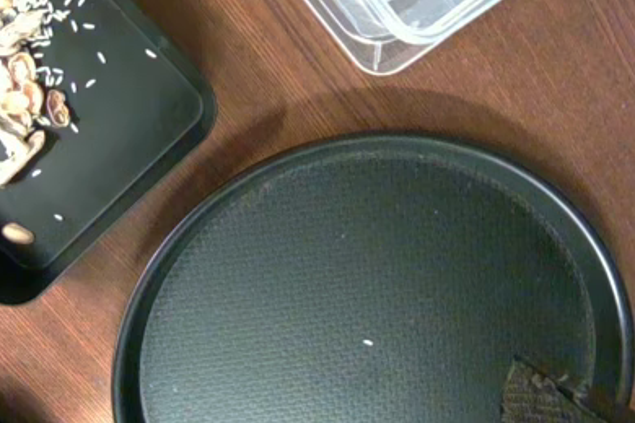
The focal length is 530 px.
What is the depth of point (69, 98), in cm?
33.2
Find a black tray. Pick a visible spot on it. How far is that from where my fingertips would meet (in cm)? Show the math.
Where the fingertips would meet: pixel (246, 386), depth: about 9.5 cm
Black tray: pixel (386, 264), depth: about 36.6 cm
Ahead = object depth - fingertip depth = 36.6 - 9.5 = 27.1 cm
Right of the fingertips: about 9.4 cm
Down from the fingertips: about 1.1 cm
Straight-line distance = sqrt(ahead^2 + right^2 + down^2) = sqrt(27.1^2 + 9.4^2 + 1.1^2) = 28.7 cm
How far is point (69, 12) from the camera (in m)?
0.320
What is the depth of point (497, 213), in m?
0.361
